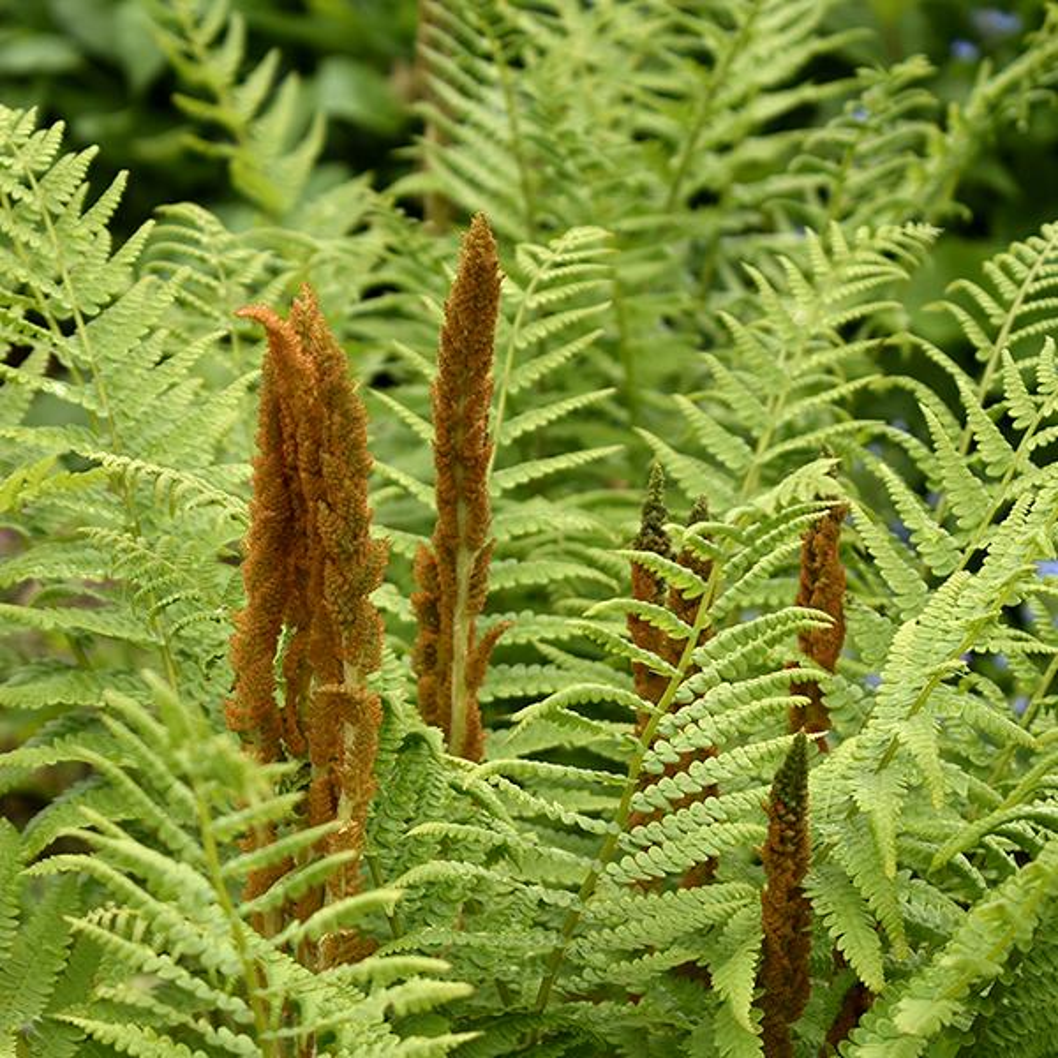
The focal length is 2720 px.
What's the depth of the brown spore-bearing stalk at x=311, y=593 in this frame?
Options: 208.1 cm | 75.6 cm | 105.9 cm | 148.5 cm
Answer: 105.9 cm
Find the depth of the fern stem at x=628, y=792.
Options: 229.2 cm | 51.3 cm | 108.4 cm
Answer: 108.4 cm
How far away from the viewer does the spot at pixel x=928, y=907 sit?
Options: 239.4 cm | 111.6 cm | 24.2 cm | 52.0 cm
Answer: 111.6 cm
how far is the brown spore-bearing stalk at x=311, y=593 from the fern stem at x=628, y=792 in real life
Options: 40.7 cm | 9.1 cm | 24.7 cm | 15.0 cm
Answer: 15.0 cm
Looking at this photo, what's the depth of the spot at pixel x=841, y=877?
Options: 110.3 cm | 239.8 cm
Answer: 110.3 cm
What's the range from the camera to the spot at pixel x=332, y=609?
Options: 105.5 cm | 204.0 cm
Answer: 105.5 cm
